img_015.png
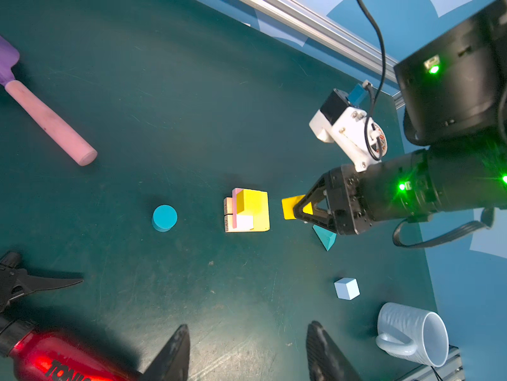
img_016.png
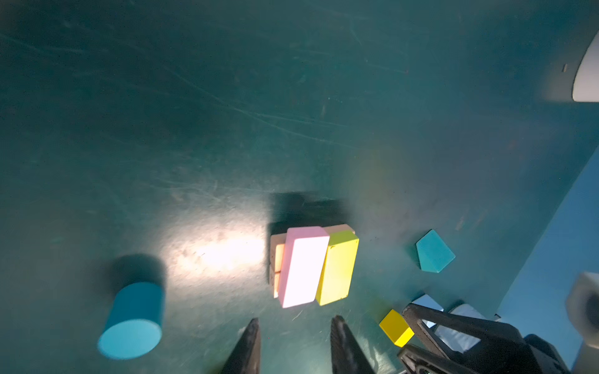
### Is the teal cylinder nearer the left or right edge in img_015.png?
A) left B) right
A

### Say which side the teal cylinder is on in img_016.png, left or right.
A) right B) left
B

